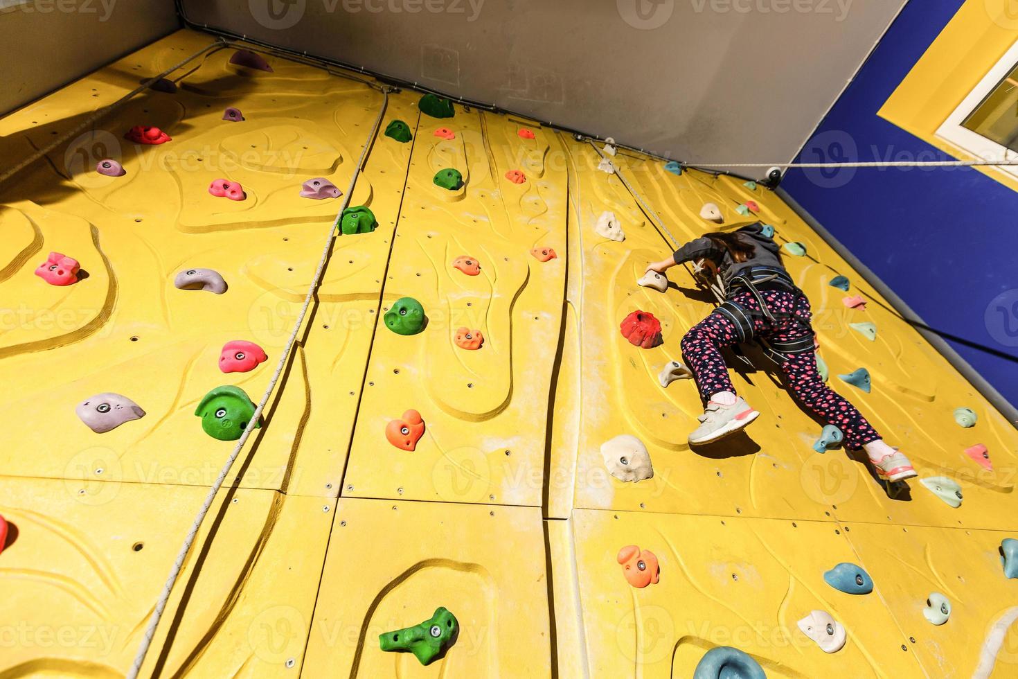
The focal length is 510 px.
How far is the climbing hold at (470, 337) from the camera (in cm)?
188.7
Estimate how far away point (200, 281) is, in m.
1.795
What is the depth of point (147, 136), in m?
2.270
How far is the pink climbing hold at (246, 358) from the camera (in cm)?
162.1
